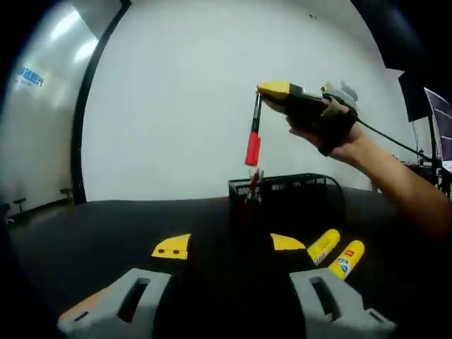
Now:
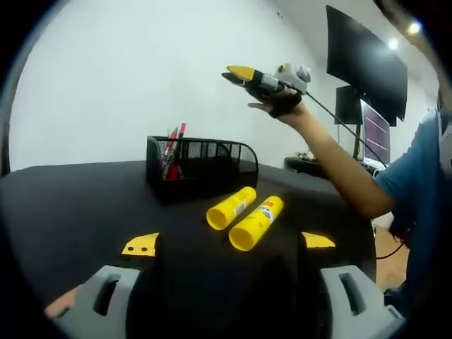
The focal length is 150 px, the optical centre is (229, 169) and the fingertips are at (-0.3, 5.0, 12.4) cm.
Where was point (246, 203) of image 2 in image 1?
[328, 250]
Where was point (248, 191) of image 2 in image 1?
[331, 235]
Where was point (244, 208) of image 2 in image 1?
[324, 257]
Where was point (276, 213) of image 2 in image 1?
[354, 264]
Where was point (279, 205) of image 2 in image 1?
[360, 253]
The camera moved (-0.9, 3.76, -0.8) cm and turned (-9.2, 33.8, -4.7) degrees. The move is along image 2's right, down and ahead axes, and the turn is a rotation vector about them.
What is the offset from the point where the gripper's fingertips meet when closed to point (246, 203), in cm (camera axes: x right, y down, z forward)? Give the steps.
In image 1: (328, 250)
Lens distortion: too large to triangulate
Estimated depth ≈ 21.7 cm
Right of the camera ≈ 2.6 cm
Down from the camera ≈ 5.1 cm
From the fingertips = (right, down, depth) − fingertips = (2.6, 5.1, 21.7) − (-0.3, 5.0, 12.4) = (2.9, 0.1, 9.3) cm
Between the fingers? no
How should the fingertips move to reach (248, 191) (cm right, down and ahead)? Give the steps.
In image 1: (331, 235)
Lens distortion: too large to triangulate
Estimated depth ≈ 24.1 cm
Right of the camera = (x − centre x) × depth ÷ focal length = (248 − 229) × 24.1 ÷ 150 = 3.1 cm
Down from the camera = (y − centre y) × depth ÷ focal length = (191 − 169) × 24.1 ÷ 150 = 3.5 cm
From the fingertips = (right, down, depth) − fingertips = (3.1, 3.5, 24.1) − (-0.3, 5.0, 12.4) = (3.4, -1.5, 11.7) cm
Between the fingers? no
